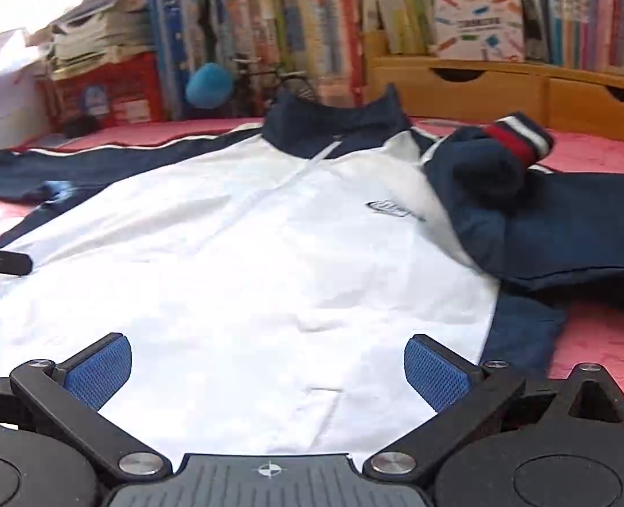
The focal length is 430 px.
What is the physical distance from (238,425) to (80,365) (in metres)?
0.118

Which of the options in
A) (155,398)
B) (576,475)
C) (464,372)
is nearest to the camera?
(576,475)

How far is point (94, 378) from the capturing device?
10.0 centimetres

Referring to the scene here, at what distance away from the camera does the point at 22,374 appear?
0.074m

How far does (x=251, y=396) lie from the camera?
0.212 m

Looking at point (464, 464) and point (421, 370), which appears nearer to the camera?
point (464, 464)

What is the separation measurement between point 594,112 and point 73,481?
70.3cm

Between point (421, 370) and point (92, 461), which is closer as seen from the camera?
point (92, 461)

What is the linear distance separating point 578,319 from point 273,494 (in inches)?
9.79

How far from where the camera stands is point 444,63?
0.584 metres

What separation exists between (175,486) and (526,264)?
27.7 cm

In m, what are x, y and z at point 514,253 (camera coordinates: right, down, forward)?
(0.144, 0.001, 0.281)

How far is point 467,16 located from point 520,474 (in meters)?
0.647

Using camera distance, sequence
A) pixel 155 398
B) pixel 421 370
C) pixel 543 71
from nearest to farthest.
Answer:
pixel 421 370 < pixel 155 398 < pixel 543 71

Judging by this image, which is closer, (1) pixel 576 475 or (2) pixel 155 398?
(1) pixel 576 475

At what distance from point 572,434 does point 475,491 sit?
0.024 meters

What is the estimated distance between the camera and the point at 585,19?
1.452 ft

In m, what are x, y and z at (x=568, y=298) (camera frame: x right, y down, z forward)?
(0.169, 0.031, 0.247)

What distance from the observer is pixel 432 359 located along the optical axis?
11.6 cm

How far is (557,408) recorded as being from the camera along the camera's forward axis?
71 millimetres

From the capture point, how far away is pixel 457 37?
0.562 m

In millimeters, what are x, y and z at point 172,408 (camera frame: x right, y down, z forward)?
(-71, 82, 207)

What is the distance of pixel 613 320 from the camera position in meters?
0.231
